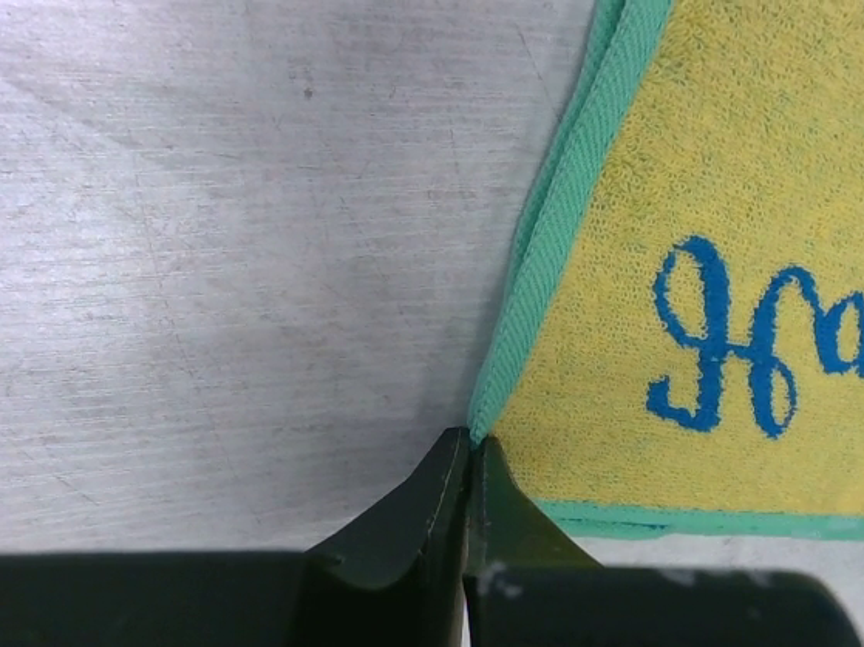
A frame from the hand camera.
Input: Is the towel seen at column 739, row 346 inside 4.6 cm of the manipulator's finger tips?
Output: No.
